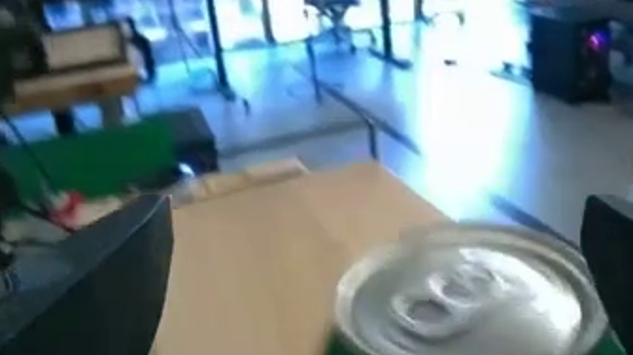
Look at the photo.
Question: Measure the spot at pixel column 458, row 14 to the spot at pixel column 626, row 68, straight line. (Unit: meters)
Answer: 1.68 meters.

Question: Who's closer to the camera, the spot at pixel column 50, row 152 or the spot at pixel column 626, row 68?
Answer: The spot at pixel column 50, row 152.

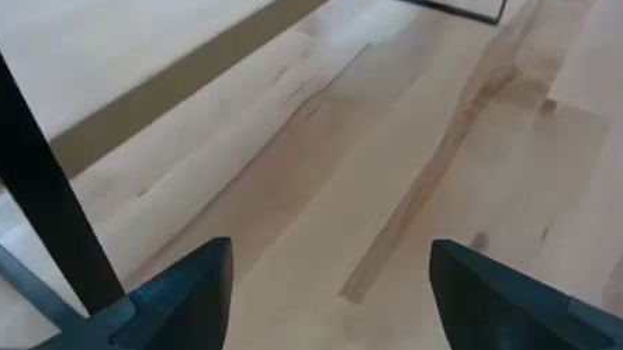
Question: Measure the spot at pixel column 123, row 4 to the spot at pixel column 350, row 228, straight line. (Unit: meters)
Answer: 0.17 meters.

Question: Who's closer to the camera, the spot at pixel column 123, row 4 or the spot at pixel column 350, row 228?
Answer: The spot at pixel column 123, row 4.

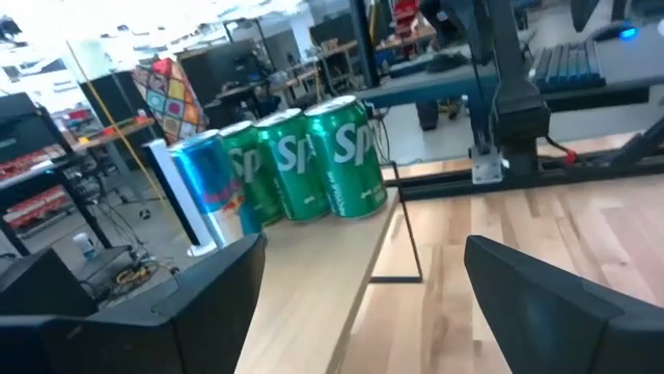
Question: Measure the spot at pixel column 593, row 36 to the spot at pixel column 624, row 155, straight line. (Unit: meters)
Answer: 0.85 meters.

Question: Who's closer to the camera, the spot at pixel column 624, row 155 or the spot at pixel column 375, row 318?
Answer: The spot at pixel column 375, row 318.

